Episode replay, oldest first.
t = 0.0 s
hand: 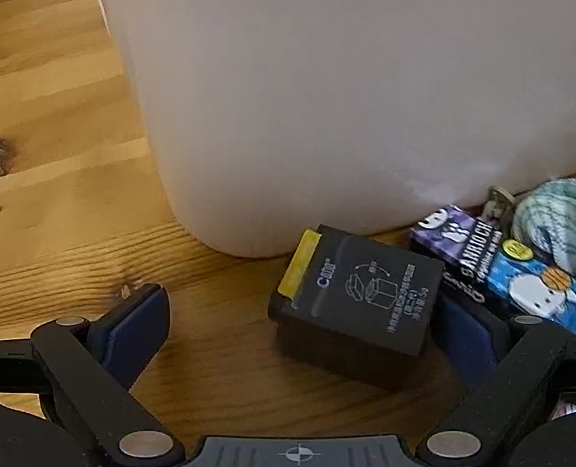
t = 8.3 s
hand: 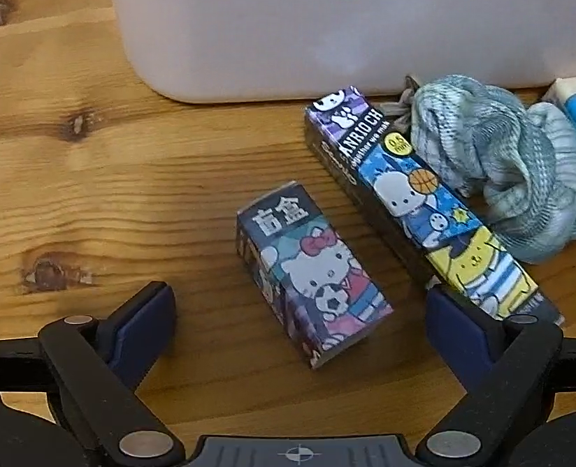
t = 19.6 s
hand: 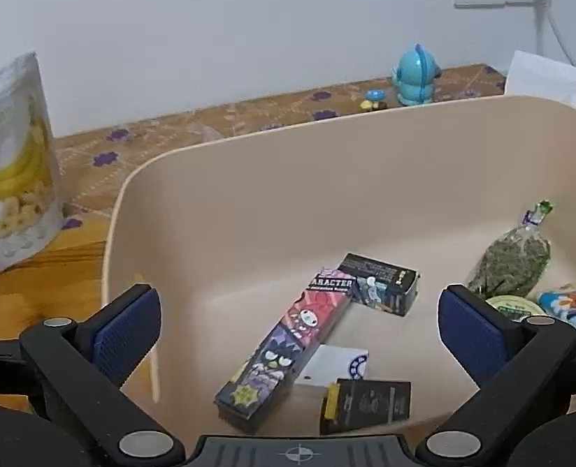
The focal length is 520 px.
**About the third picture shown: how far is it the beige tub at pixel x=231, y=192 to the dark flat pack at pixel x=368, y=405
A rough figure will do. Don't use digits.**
fifteen centimetres

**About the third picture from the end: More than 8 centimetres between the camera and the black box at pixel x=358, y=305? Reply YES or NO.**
YES

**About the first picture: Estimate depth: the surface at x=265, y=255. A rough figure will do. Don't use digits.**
eighteen centimetres

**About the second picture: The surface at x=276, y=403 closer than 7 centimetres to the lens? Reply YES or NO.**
NO

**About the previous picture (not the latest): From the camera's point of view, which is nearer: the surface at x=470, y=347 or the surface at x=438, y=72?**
the surface at x=470, y=347

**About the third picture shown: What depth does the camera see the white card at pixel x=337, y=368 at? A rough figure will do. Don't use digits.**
thirty centimetres

